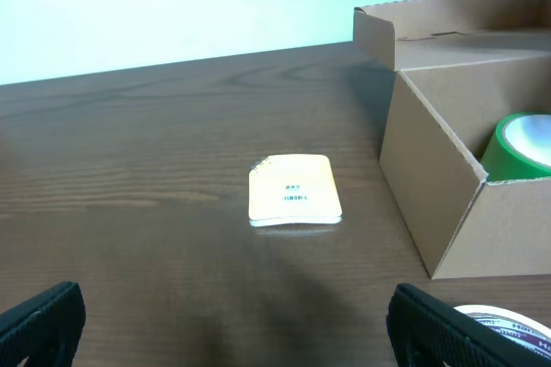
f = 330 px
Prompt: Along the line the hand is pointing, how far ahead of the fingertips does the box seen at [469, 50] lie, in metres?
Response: 0.252 meters

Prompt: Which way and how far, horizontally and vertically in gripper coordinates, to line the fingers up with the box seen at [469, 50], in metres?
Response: 0.215 meters right, 0.050 meters up

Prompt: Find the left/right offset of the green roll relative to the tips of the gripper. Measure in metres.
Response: 0.215 meters right

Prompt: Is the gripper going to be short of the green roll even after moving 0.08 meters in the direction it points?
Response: yes

